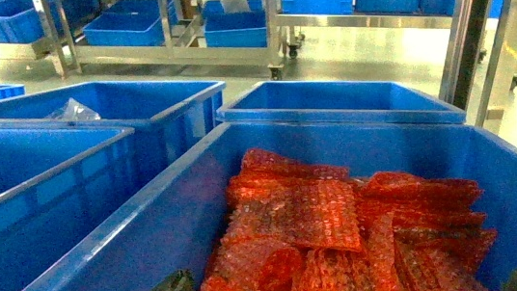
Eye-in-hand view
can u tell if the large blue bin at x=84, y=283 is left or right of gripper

The large blue bin at x=84, y=283 is positioned to the gripper's left.

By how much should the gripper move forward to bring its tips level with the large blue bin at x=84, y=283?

For the fingertips to be even with the large blue bin at x=84, y=283, the arm must advance 70 millimetres.

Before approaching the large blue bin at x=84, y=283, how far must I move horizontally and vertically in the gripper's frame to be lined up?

Aligning the claw with the large blue bin at x=84, y=283 in gripper coordinates takes 127 millimetres to the left and 70 millimetres down.

